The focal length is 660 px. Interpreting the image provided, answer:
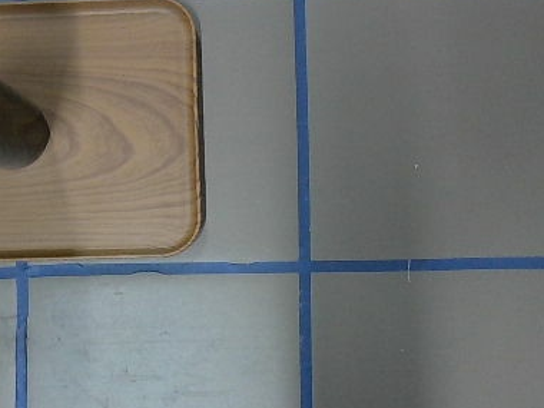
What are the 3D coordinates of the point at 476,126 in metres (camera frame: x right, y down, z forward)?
(0.172, -0.065, 0.570)

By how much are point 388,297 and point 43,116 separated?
0.330 m

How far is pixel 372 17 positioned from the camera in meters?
0.572

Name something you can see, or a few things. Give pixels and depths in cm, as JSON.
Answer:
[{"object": "tray", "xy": [113, 155], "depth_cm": 55.8}]

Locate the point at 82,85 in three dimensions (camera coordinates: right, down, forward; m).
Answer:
(-0.163, -0.102, 0.560)

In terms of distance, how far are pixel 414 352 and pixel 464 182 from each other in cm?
14.9

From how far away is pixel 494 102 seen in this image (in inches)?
22.51

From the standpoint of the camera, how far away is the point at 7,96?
473 mm

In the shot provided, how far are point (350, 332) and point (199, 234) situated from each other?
0.151 m

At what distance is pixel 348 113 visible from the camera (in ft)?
1.862

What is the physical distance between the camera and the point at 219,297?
55.7cm

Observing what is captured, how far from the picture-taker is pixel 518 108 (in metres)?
0.572

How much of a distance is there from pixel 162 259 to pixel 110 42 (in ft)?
0.629

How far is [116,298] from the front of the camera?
1.818ft

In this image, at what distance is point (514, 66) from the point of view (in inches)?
22.59
